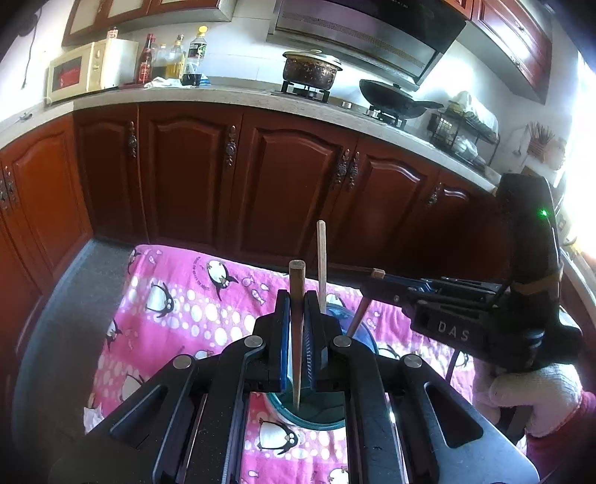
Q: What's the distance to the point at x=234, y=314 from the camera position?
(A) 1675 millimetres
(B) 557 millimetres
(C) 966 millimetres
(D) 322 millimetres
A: (D) 322 millimetres
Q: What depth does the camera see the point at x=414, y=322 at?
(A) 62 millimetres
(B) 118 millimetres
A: (B) 118 millimetres
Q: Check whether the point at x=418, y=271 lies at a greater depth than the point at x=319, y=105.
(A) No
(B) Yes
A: (B) Yes
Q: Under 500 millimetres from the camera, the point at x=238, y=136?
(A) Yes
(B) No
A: (B) No
